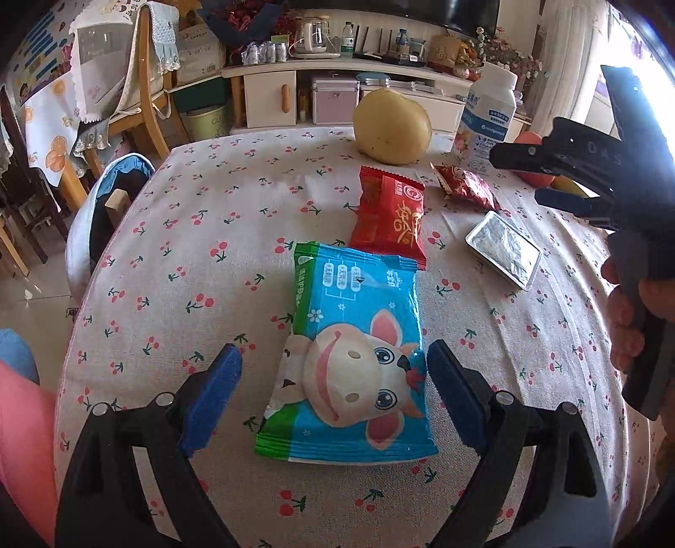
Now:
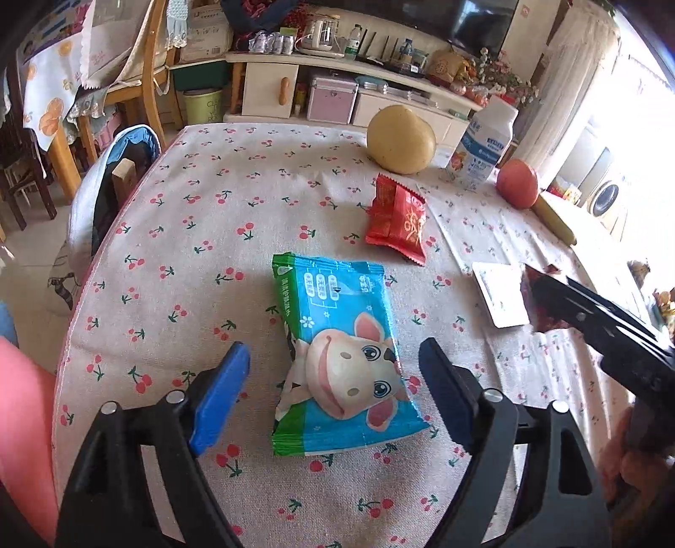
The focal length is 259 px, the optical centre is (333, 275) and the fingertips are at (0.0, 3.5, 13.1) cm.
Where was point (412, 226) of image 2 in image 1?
[404, 224]
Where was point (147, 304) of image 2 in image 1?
[126, 336]
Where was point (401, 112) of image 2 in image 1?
[386, 97]
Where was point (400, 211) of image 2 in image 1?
[388, 208]
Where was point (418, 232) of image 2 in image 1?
[413, 230]
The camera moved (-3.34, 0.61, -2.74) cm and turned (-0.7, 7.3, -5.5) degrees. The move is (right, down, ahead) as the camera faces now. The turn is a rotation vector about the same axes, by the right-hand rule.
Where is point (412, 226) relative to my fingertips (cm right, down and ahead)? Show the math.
Match in image 1: (404, 224)
Lens distortion: small
Corrected for the turn = (404, 224) rotated by (0.7, -7.3, 5.5) degrees = (374, 227)
Parallax in x = 374 - 412 = -38 px
Pixels from centre = 374 - 333 = 41 px
Depth = (focal length * move right - pixels from centre * move ahead) / parallax = (259 * (-3.34) - 41 * (-2.74)) / (-38) = (-865.06 - (-112.34)) / (-38) = -752.72 / (-38) = 19.8 cm
Right of the camera ~ 6.3 cm
Down from the camera ~ -3.9 cm
Offset = (right, down, depth) - fingertips = (6.3, -3.9, 19.8) - (0.0, 3.5, 13.1) = (6.3, -7.4, 6.7) cm
Between the fingers? no
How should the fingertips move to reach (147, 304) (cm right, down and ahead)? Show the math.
Match in image 1: (126, 336)
Lens distortion: too large to triangulate
Estimated depth ~ 13.3 cm
Right of the camera ~ -11.8 cm
Down from the camera ~ 1.9 cm
Offset = (right, down, depth) - fingertips = (-11.8, 1.9, 13.3) - (0.0, 3.5, 13.1) = (-11.8, -1.6, 0.2) cm
Between the fingers? no
